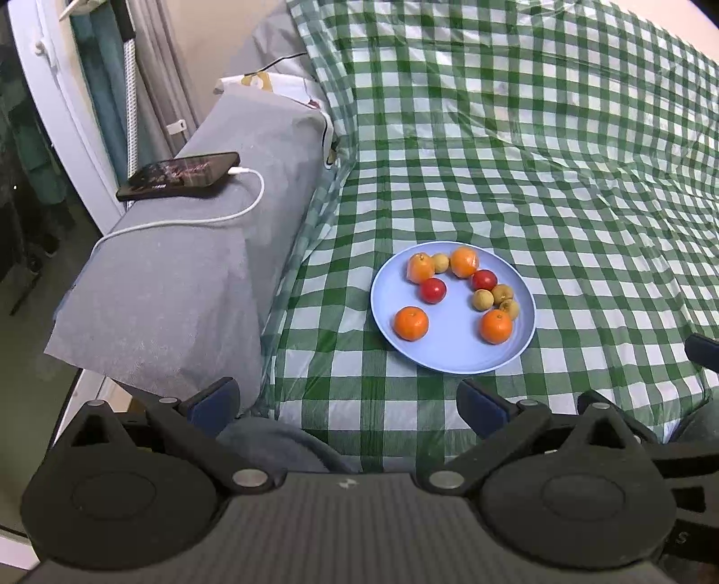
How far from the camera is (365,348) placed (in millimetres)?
361

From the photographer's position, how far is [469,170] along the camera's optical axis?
0.580 m

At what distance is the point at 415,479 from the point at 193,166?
15.12 inches

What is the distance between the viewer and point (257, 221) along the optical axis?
34.2cm

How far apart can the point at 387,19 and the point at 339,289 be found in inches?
22.08

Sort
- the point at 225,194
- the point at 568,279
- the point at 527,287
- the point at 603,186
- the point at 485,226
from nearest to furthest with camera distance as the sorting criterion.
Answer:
the point at 225,194 → the point at 527,287 → the point at 568,279 → the point at 485,226 → the point at 603,186

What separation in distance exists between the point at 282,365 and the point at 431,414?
0.532 feet

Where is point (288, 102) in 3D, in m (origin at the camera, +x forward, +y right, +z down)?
(0.486, -0.106, -0.332)

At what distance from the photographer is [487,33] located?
18.68 inches

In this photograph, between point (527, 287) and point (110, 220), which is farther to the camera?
point (110, 220)

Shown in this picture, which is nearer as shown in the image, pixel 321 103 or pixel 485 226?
pixel 485 226

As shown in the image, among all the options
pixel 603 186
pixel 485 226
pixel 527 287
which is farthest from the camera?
pixel 603 186

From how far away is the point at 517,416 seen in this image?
0.083m

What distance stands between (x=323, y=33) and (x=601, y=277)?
0.649 m

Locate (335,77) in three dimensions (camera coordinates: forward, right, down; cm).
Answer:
(52.7, -2.8, -41.7)

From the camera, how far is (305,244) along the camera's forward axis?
44.6cm

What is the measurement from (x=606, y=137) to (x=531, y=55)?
26.4cm

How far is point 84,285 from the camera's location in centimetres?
23.3

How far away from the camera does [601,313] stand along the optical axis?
1.163ft

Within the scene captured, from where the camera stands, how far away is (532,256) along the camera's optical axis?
1.435 ft

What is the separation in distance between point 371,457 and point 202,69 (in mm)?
1068

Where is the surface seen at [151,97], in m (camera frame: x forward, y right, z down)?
(0.629, -0.515, -0.520)

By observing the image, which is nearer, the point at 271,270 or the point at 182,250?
the point at 182,250
